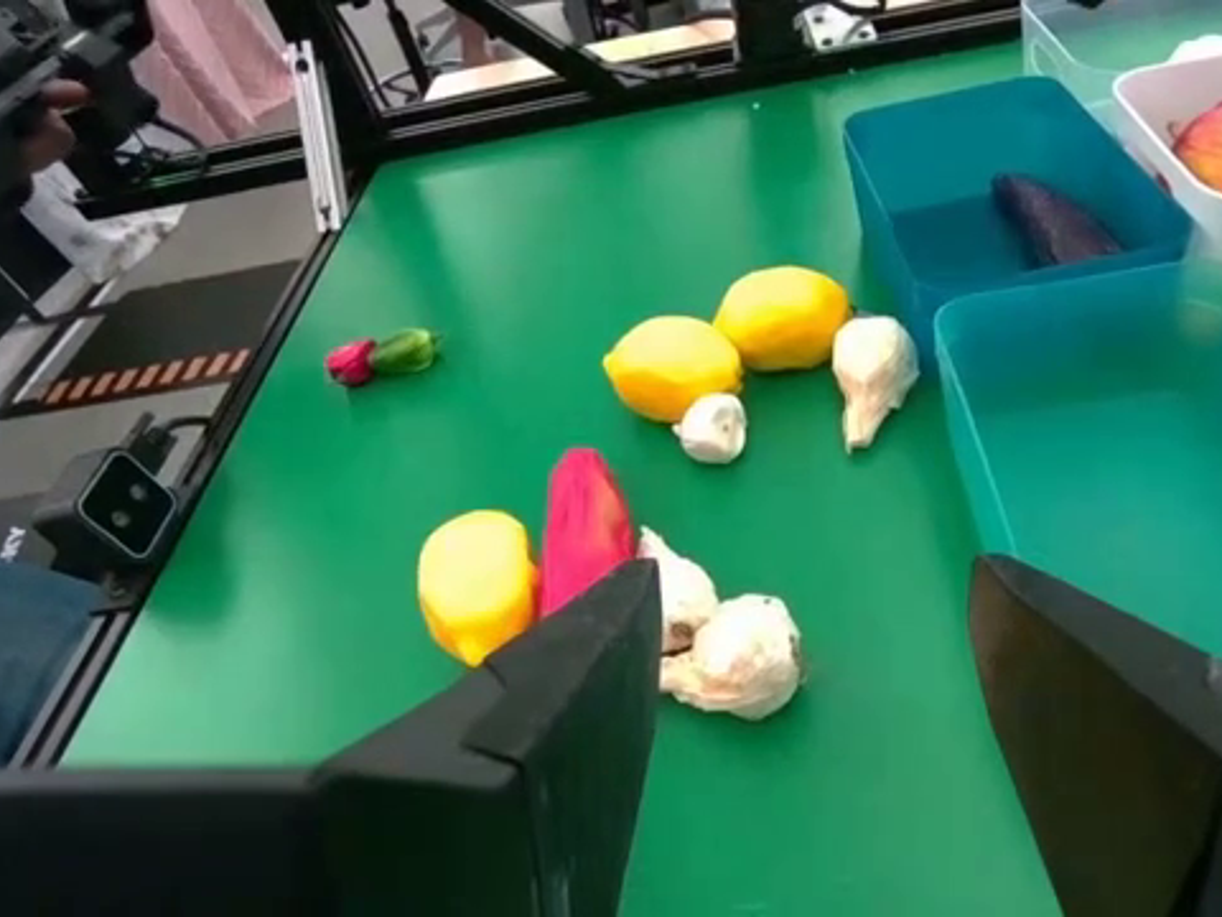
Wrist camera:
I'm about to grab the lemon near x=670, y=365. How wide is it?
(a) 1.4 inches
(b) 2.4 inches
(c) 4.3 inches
b
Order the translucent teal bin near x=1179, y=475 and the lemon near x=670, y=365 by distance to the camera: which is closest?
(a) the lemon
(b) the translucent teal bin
b
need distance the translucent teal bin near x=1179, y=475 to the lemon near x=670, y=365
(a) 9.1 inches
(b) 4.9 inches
a
